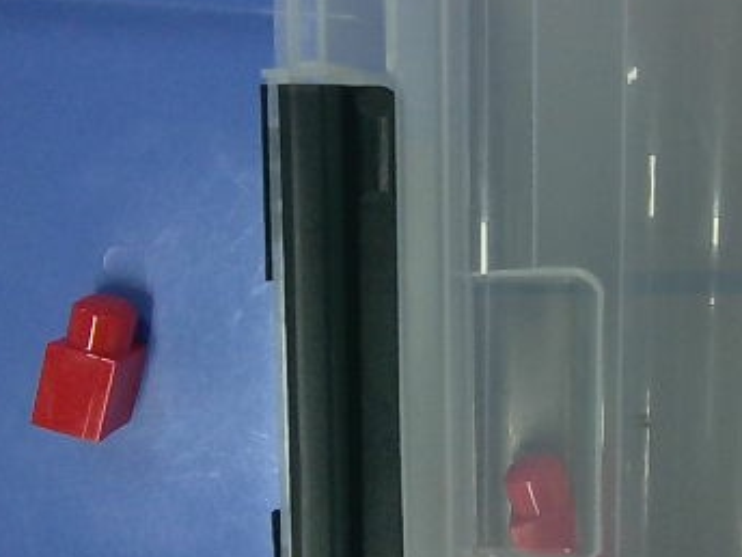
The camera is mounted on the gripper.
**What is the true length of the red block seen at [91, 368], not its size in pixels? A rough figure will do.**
roughly 0.06 m

